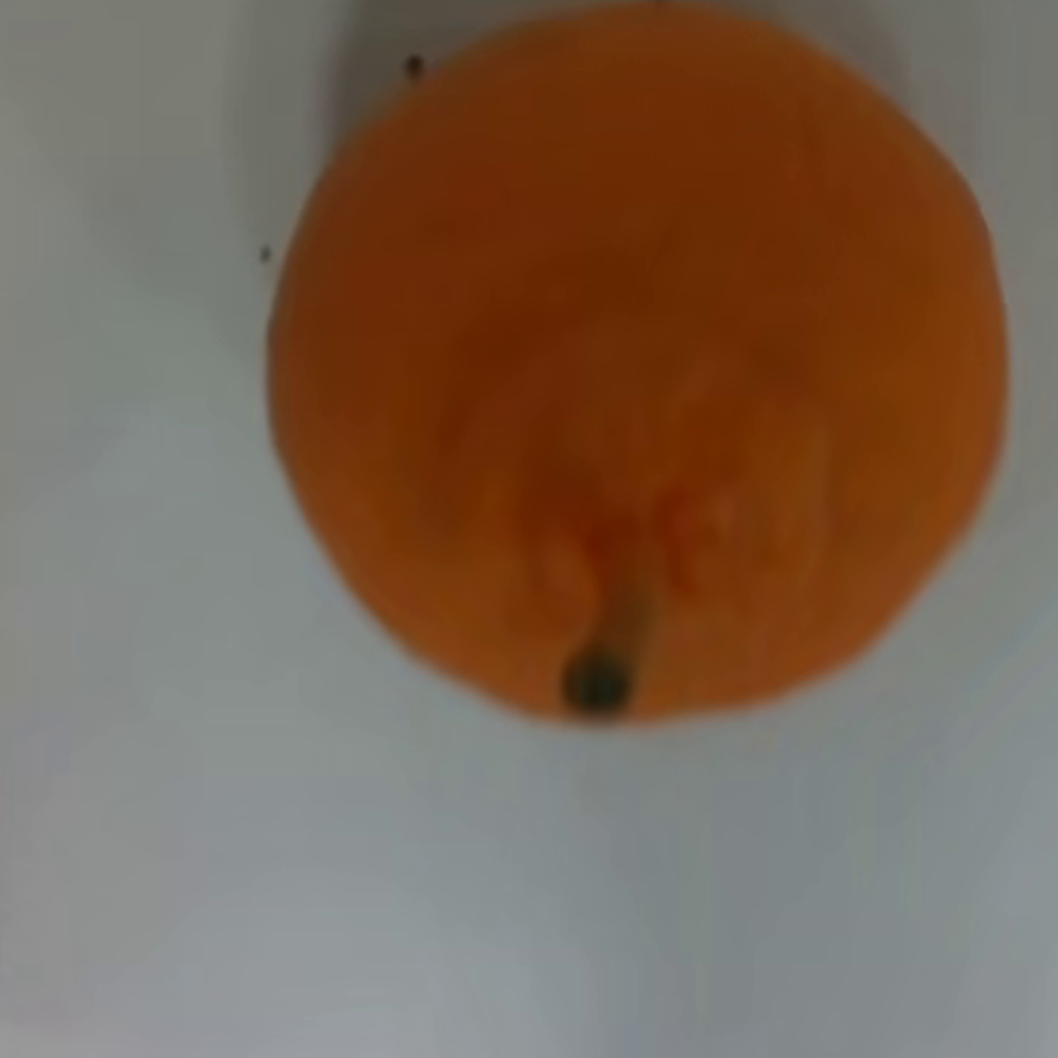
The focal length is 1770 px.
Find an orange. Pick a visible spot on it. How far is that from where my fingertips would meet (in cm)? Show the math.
Where the fingertips would meet: at (643, 817), depth ~ 12.0 cm
Orange: at (640, 358), depth ~ 16.5 cm
Forward = object depth - fingertip depth = 16.5 - 12.0 = 4.5 cm
Right of the fingertips ~ 0.2 cm
Down from the fingertips ~ -3.1 cm
Straight-line distance = sqrt(forward**2 + right**2 + down**2) = sqrt(4.5**2 + 0.2**2 + (-3.1)**2) = 5.5 cm
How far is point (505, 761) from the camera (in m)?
0.26
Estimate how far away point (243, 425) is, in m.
0.25
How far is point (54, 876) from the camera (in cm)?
26.9
